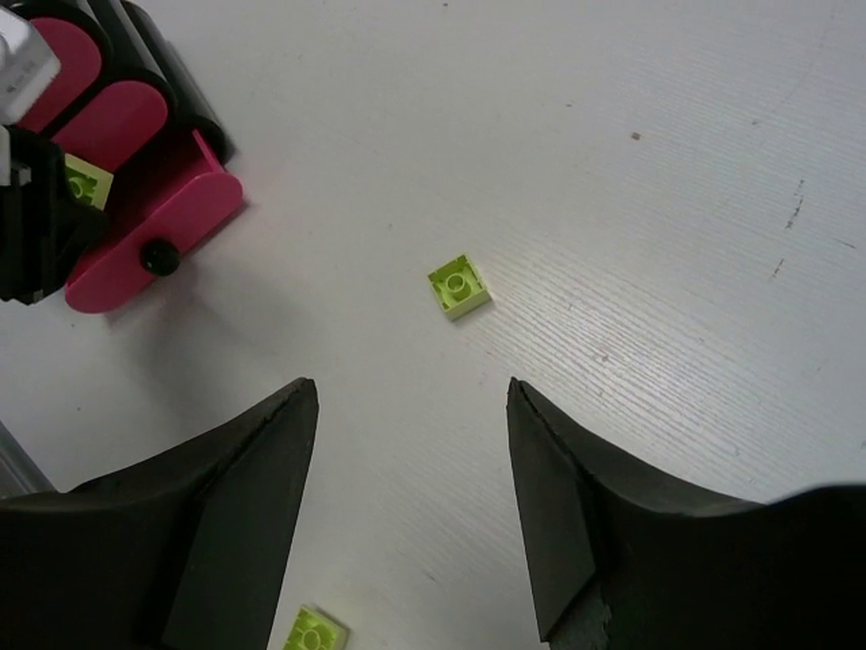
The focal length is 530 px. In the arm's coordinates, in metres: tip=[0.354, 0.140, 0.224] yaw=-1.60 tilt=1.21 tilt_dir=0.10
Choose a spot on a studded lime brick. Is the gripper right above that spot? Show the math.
Studded lime brick: pixel (88, 182)
Spot straight below the gripper: (523, 451)
Gap right in the picture: about -0.273 m
Gap up in the picture: about 0.174 m
Picture right, in the arm's axes = (cos(yaw), sin(yaw)) = (cos(-1.60), sin(-1.60)) = (-0.029, -1.000)
Picture up, in the arm's axes = (-sin(yaw), cos(yaw)) = (1.000, -0.029)
Move = gap right * picture right + gap up * picture up = -0.273 * (-0.029, -1.000) + 0.174 * (1.000, -0.029) = (0.182, 0.268) m
Goal = tip + move = (0.354, 0.140) + (0.182, 0.268) = (0.536, 0.408) m
Distance to move = sqrt(0.182^2 + 0.268^2) = 0.324 m
Lined up (within 0.02 m)? 0.324 >= 0.02, so no
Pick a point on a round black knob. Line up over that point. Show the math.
Round black knob: pixel (160, 257)
Spot straight below the gripper: (523, 451)
Gap right in the picture: about -0.280 m
Gap up in the picture: about 0.152 m
Picture right, in the arm's axes = (cos(yaw), sin(yaw)) = (cos(-1.60), sin(-1.60)) = (-0.029, -1.000)
Picture up, in the arm's axes = (-sin(yaw), cos(yaw)) = (1.000, -0.029)
Move = gap right * picture right + gap up * picture up = -0.280 * (-0.029, -1.000) + 0.152 * (1.000, -0.029) = (0.160, 0.276) m
Goal = tip + move = (0.354, 0.140) + (0.160, 0.276) = (0.514, 0.416) m
Distance to move = sqrt(0.160^2 + 0.276^2) = 0.319 m
Lined up before moving (within 0.02 m)? 0.319 >= 0.02, so no
